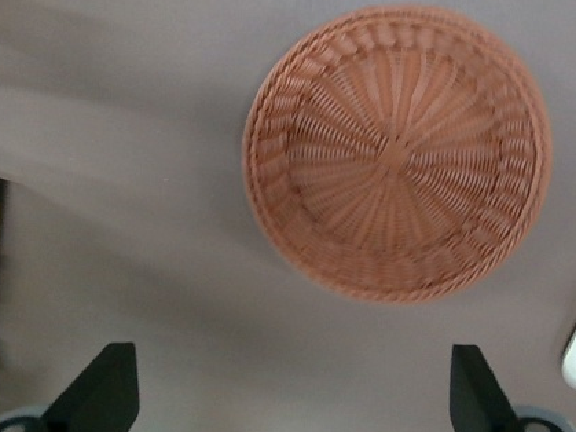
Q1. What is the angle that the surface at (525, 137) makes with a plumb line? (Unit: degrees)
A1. around 28°

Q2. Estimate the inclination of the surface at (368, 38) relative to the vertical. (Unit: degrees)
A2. around 33°

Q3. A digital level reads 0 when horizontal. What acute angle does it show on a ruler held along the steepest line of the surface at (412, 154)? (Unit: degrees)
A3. around 2°

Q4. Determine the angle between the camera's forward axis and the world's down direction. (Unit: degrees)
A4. around 20°

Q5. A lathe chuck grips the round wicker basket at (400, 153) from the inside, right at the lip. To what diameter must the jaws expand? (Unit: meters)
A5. around 0.273 m

